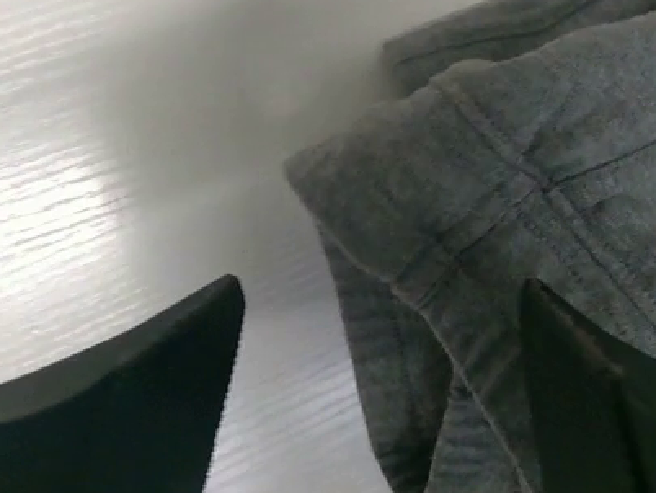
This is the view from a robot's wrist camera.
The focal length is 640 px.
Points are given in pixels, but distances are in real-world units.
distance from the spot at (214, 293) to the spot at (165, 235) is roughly 7.3 cm
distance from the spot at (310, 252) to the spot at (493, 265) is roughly 7.9 cm
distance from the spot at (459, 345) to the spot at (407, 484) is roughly 8.4 cm
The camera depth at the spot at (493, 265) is 14.6 cm.
